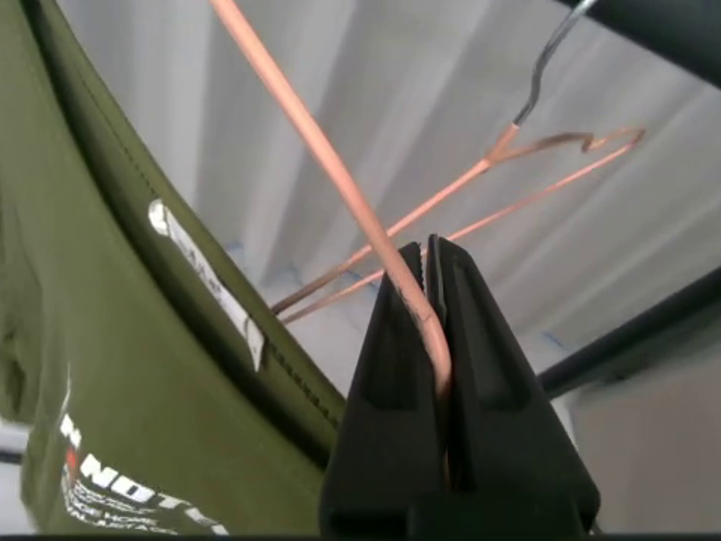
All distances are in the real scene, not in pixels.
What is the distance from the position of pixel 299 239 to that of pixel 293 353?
1.04 metres

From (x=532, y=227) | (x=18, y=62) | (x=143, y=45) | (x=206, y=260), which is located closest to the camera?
(x=206, y=260)

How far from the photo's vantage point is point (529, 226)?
1.13 meters

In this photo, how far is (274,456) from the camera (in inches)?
5.73

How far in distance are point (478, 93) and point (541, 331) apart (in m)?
0.95

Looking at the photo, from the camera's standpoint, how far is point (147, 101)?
0.93m

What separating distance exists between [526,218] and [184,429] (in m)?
1.06

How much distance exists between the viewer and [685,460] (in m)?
1.11

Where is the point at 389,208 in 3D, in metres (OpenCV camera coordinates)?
(0.067, -0.140, 1.101)

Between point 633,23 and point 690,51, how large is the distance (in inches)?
1.00

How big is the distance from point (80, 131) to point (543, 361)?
1545 millimetres

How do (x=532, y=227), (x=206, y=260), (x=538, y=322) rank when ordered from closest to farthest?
1. (x=206, y=260)
2. (x=532, y=227)
3. (x=538, y=322)

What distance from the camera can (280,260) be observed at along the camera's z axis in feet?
3.94

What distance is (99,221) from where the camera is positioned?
171mm

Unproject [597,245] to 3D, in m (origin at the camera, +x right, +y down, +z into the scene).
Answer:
(0.590, -0.061, 1.178)

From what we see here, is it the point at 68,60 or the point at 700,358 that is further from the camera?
the point at 700,358

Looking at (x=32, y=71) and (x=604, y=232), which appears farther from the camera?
(x=604, y=232)

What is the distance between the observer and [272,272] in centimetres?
122.8

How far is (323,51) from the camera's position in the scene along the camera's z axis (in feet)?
2.58

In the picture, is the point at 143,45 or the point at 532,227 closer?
the point at 143,45

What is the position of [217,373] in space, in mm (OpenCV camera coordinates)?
(-44, 32, 151)

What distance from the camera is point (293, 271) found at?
4.246 ft

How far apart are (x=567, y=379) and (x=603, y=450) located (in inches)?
47.21
